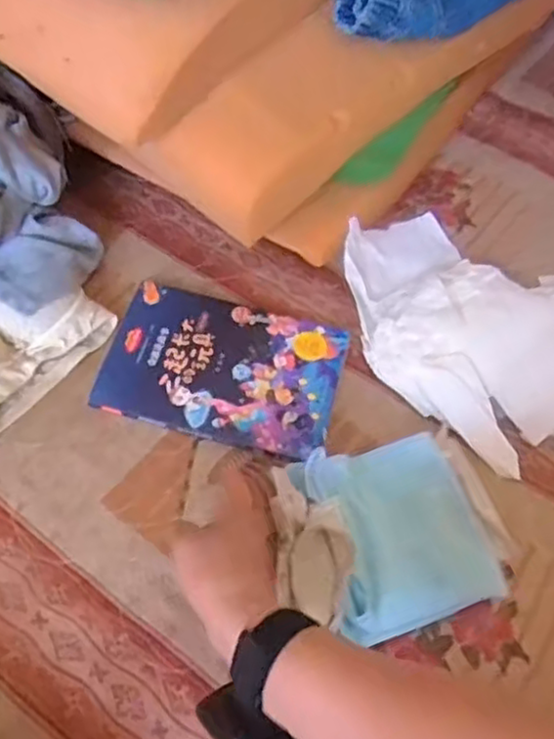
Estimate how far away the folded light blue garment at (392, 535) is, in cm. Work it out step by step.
Opposite edges: (319, 448), (380, 643)
Actual size ≈ 16.6 cm
Size in the image = √((380 − 319)² + (643 − 448)²) = 204 px
Focal length ≈ 700 px
Distance from the camera = focal length × actual size ÷ size in the image = 700 × 16.6 ÷ 204 = 57.0 cm
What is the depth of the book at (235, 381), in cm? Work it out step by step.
Opposite edges: (111, 343), (334, 400)
Actual size ≈ 22.0 cm
Size in the image = √((334 − 111)² + (400 − 343)²) = 230 px
Distance from the camera = focal length × actual size ÷ size in the image = 700 × 22.0 ÷ 230 = 67.0 cm
